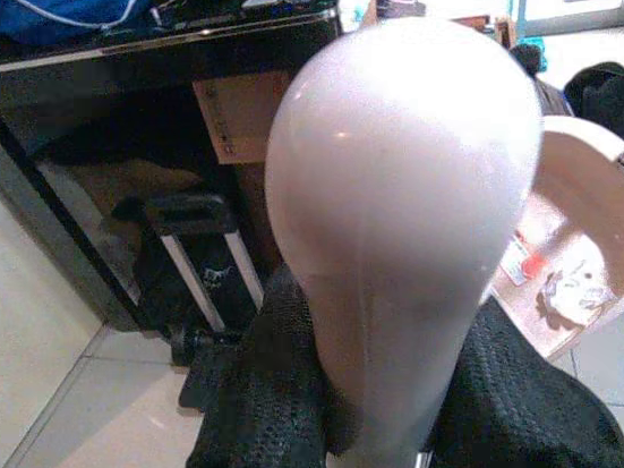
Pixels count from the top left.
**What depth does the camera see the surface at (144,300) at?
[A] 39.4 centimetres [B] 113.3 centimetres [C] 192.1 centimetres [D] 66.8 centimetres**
B

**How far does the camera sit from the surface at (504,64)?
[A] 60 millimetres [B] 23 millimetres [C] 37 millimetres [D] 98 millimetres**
A

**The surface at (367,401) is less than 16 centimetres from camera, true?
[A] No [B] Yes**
B

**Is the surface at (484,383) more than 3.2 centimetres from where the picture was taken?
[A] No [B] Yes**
B

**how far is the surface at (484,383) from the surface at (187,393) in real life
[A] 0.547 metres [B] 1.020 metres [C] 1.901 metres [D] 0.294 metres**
B

